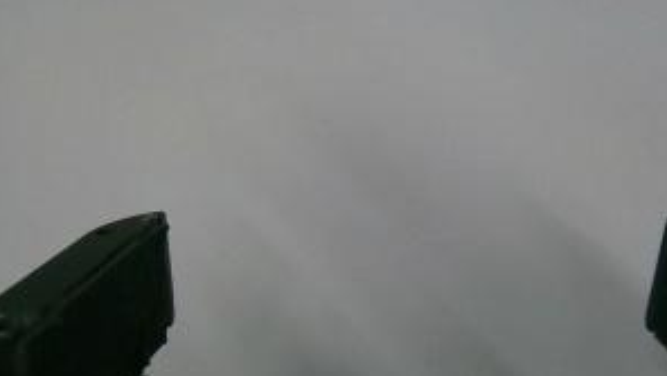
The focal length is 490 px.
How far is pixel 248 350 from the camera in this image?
0.133m

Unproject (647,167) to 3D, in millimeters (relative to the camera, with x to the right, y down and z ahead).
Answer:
(102, -7, 153)

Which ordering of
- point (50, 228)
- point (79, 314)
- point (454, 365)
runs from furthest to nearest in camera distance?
point (50, 228) > point (454, 365) > point (79, 314)

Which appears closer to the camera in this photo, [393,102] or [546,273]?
[546,273]

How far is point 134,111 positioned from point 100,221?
0.047 meters

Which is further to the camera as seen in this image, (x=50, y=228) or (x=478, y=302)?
(x=50, y=228)

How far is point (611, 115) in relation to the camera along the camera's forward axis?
0.166m

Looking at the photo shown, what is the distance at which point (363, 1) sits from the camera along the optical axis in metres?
0.212

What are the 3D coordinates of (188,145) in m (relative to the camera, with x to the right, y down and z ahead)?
(-0.051, -0.015, 0.175)

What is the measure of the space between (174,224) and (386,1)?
0.129 m

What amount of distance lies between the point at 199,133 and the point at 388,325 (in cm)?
9.5

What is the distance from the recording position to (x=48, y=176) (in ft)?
0.565

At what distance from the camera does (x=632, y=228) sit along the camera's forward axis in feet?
0.467

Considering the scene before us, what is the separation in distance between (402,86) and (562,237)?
7.8cm

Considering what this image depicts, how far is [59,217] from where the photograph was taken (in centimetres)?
16.3

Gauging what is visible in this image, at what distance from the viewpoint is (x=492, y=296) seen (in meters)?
0.135

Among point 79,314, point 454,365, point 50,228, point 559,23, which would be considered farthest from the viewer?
point 559,23

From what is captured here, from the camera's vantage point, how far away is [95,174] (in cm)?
17.1

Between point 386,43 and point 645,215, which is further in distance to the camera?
point 386,43

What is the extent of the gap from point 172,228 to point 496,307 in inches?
3.96

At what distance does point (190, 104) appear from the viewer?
0.185 m

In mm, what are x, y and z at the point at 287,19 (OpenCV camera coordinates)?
(-19, -71, 209)

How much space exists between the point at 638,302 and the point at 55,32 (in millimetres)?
241
